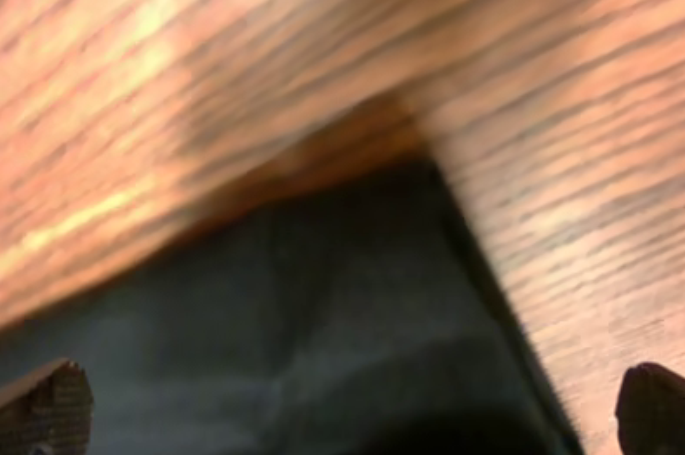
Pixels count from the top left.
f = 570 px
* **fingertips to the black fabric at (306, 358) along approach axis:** 7.2 centimeters.
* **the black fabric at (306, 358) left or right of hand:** Left.
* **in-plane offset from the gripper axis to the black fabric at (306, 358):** Left 1.5 centimeters, down 5.6 centimeters.
